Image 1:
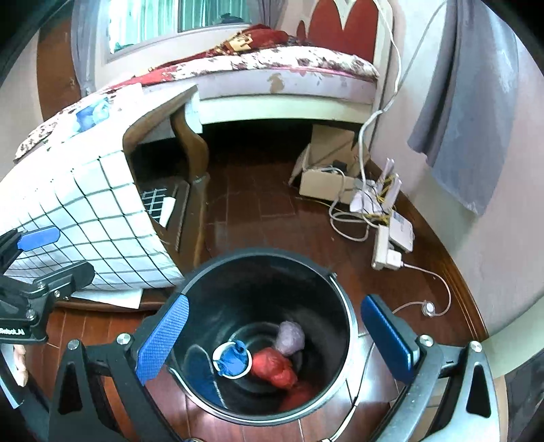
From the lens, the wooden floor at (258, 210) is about 72.3 centimetres away.
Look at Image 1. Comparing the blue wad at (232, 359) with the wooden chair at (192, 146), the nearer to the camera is the blue wad.
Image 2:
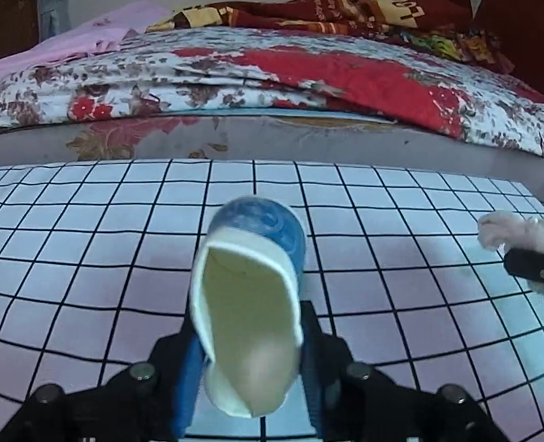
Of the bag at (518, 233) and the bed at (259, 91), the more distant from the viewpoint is the bed.
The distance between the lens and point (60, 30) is 126.5 centimetres.
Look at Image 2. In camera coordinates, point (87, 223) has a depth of 24.5 centimetres.
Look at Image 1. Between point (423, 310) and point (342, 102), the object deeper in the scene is point (342, 102).
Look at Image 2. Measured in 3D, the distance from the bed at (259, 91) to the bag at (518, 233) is 31.4 centimetres.
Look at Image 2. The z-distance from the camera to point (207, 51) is 41.0 centimetres.
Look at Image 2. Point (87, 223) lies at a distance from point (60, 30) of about 177.3 centimetres.
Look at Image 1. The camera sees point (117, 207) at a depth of 18.9 centimetres.
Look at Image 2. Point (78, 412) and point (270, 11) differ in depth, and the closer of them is point (78, 412).
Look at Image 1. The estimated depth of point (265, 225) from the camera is 67.9 centimetres.
